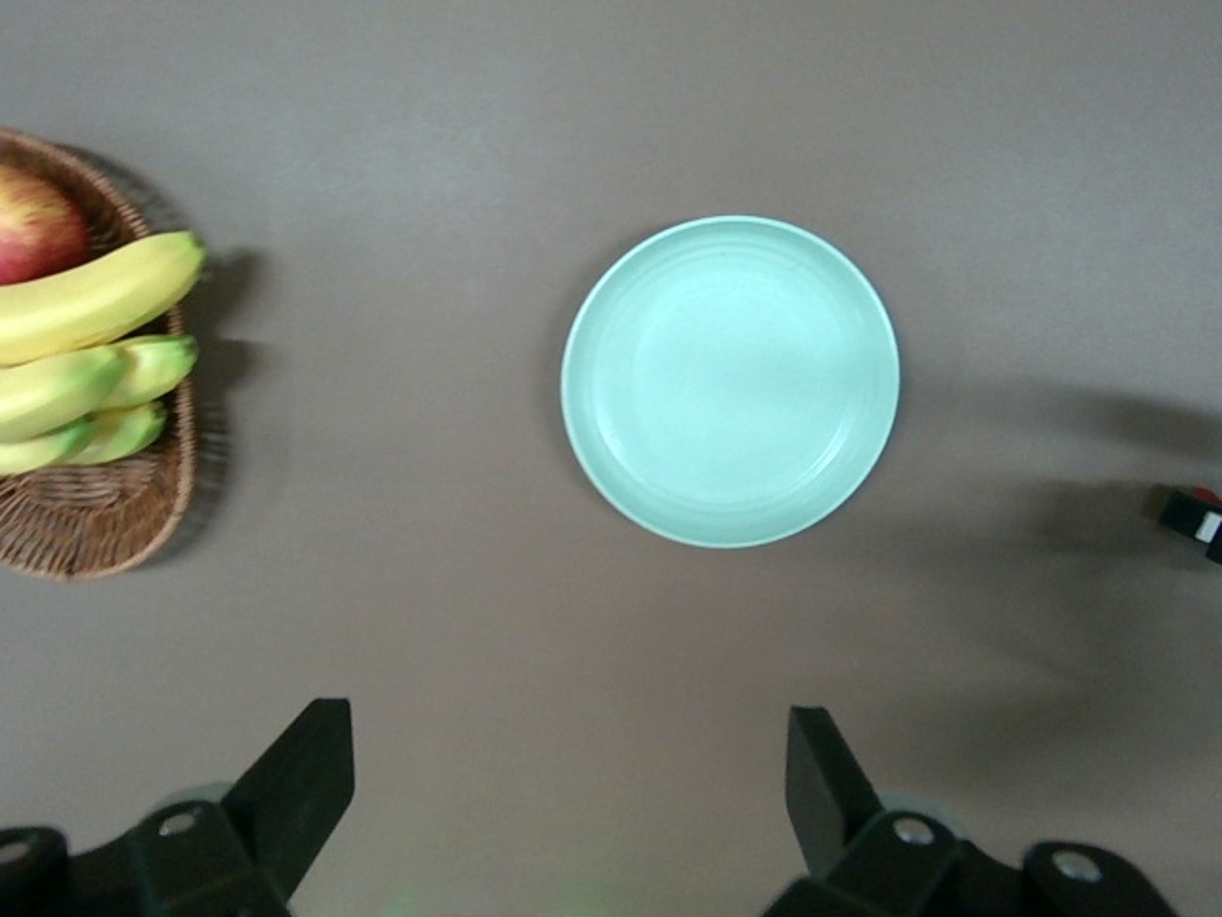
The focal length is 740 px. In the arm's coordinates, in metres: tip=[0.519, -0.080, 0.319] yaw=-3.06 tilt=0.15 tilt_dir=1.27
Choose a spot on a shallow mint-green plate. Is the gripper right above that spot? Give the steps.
Shallow mint-green plate: at (732, 371)
Going straight down, the gripper lands at: (628, 451)
Error right in the image ~ 0.065 m
Error up in the image ~ 0.049 m
Image right, in the arm's axes = (cos(yaw), sin(yaw)) = (cos(-3.06), sin(-3.06)) = (-0.997, -0.082)
Image up, in the arm's axes = (-sin(yaw), cos(yaw)) = (0.082, -0.997)
Move = error right * image right + error up * image up = 0.065 * (-0.997, -0.082) + 0.049 * (0.082, -0.997) = (-0.061, -0.054) m
New position = tip + move = (0.519, -0.080) + (-0.061, -0.054) = (0.458, -0.134) m
Distance to move = sqrt((-0.061)**2 + (-0.054)**2) = 0.081 m
Lined up (within 0.02 m)? 0.081 >= 0.02, so no
